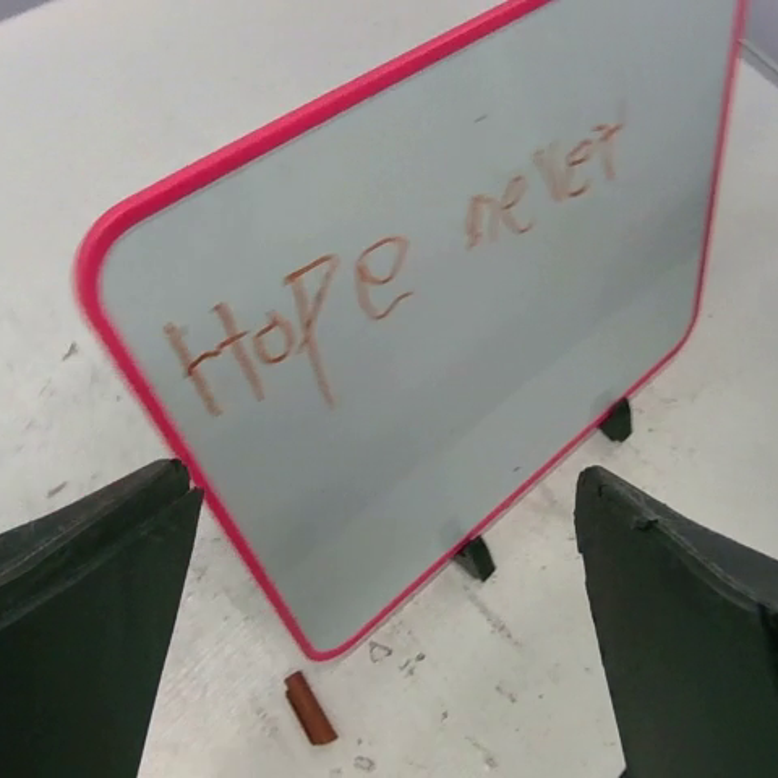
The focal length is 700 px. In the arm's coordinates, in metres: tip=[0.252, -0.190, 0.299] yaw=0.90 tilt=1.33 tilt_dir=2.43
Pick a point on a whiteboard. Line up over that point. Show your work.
Whiteboard: at (386, 295)
Spot straight below the gripper: (317, 621)
Gap right in the image ≈ 0.013 m
Gap up in the image ≈ 0.111 m
Image right, in the arm's axes = (cos(yaw), sin(yaw)) = (cos(0.90), sin(0.90)) = (0.622, 0.783)
Image up, in the arm's axes = (-sin(yaw), cos(yaw)) = (-0.783, 0.622)
Move = gap right * image right + gap up * image up = 0.013 * (0.622, 0.783) + 0.111 * (-0.783, 0.622) = (-0.079, 0.079) m
Target = tip + move = (0.252, -0.190) + (-0.079, 0.079) = (0.173, -0.111) m
Length of the move = sqrt((-0.079)^2 + 0.079^2) = 0.112 m
Already lined up (within 0.02 m)? 0.112 >= 0.02, so no
